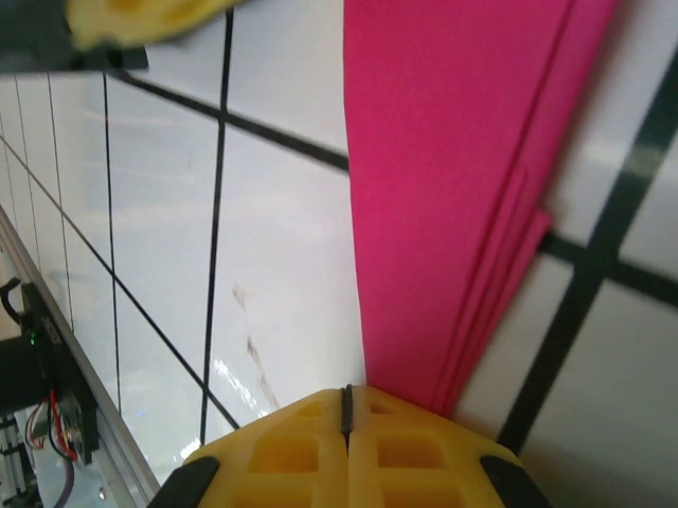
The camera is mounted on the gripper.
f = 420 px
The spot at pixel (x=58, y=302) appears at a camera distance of 343 mm.
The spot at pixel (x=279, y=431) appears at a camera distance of 71 mm.
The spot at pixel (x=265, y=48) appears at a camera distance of 100 mm.
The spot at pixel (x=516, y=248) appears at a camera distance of 62 mm.
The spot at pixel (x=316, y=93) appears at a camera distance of 90 mm.
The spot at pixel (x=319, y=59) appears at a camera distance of 88 mm.
